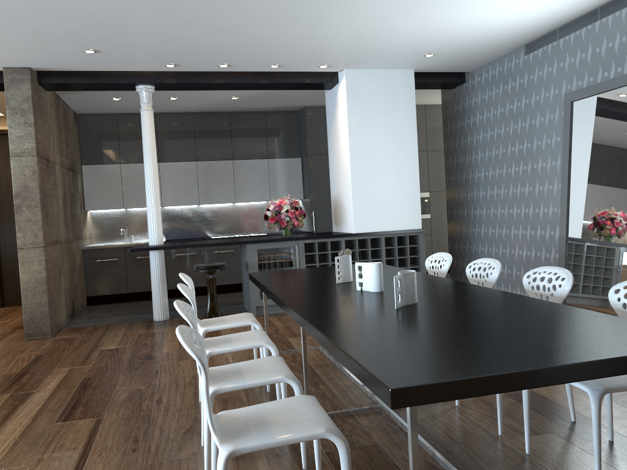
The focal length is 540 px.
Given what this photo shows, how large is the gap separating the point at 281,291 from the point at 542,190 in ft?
12.5

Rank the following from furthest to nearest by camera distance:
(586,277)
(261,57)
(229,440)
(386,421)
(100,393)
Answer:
(261,57), (586,277), (100,393), (386,421), (229,440)

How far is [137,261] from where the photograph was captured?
8434 millimetres

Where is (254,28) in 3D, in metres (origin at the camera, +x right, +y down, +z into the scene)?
(-0.56, -1.95, 5.12)

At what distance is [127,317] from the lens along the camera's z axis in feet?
23.3

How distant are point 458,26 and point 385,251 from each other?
3055 millimetres

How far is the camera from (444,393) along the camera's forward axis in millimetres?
1555

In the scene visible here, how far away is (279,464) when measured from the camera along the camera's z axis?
2.68m

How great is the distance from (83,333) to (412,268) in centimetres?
422

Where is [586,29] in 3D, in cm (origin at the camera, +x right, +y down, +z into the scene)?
(264, -198, 524)

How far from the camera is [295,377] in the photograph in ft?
8.64

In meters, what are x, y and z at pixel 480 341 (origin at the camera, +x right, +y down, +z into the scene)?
(0.61, 0.39, 1.98)

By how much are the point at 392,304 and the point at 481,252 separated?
4.90 m

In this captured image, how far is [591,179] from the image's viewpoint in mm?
5175

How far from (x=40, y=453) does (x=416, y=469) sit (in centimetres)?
229

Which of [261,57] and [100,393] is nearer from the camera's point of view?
[100,393]

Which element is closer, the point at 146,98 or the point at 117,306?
the point at 146,98

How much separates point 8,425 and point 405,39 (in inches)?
194

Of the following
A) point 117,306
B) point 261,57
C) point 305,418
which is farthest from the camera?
point 117,306

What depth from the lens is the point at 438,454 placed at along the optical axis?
8.68 ft

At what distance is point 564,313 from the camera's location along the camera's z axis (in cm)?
237

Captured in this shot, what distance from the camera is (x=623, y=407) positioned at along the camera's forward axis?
3148mm

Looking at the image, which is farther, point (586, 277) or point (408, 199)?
point (408, 199)
